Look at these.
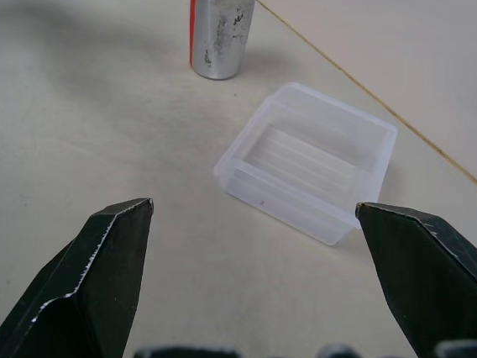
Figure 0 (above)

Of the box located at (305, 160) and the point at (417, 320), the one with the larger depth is the box located at (305, 160).
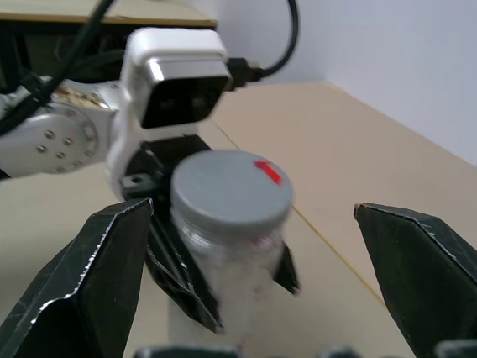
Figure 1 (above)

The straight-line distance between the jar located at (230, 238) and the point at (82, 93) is 6.1 in.
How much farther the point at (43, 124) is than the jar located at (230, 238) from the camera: 3.0 in.
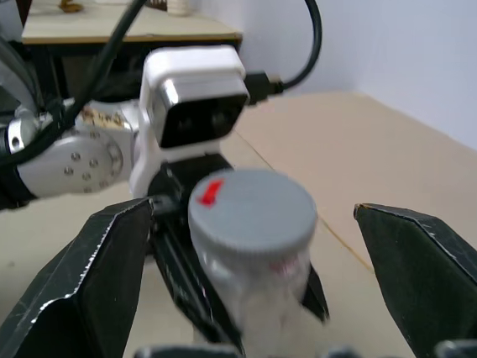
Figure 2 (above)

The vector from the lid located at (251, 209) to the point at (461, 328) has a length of 2.7 in.
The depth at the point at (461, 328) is 2.5 in.
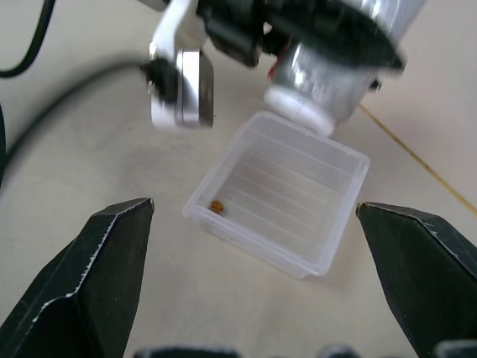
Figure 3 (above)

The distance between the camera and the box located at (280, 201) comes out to 10.5 in.
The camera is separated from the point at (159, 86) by 6.0 in.
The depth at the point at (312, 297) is 8.7 in.
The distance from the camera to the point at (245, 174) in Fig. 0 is 9.0 in.
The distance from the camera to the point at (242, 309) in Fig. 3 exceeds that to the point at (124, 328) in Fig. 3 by 5.5 in.
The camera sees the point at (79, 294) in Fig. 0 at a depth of 2.2 in.
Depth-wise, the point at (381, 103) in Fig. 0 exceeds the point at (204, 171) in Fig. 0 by 4.3 in.
